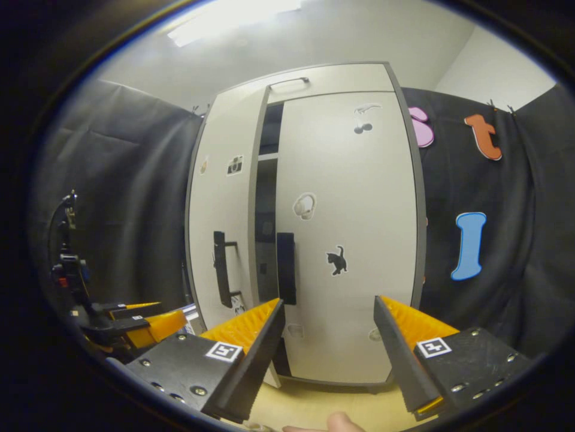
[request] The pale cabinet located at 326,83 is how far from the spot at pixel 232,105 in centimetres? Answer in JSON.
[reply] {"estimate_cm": 26.0}
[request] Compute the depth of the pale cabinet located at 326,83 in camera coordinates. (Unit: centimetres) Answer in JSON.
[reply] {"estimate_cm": 35.3}
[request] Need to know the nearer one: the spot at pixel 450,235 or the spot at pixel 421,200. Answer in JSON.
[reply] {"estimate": "spot at pixel 421,200"}
